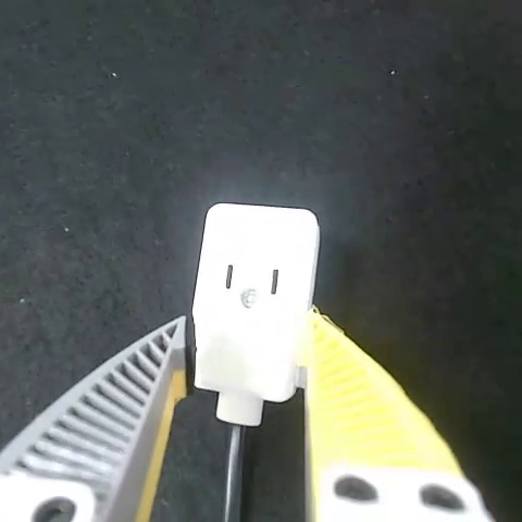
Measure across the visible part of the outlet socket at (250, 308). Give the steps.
Physical size ≈ 5.6 cm
Edges: (234, 423), (266, 207)
Size in the image = √((266 − 234)² + (423 − 207)²) = 218 px
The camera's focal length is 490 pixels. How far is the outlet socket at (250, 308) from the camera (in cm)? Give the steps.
Depth = focal length × physical size / size in the image = 490 × 5.6 / 218 = 12.6 cm
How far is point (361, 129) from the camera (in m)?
0.16
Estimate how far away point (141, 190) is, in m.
0.17
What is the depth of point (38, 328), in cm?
16.4
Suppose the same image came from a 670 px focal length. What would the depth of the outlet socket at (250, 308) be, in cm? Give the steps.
Depth = focal length × physical size / size in the image = 670 × 5.6 / 218 = 17.2 cm
